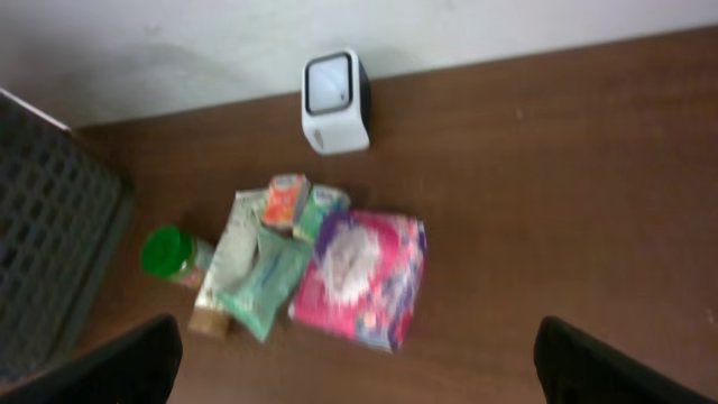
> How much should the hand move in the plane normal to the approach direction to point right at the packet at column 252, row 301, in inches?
4.9in left; 8.6in down
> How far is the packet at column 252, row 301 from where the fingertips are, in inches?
14.7in
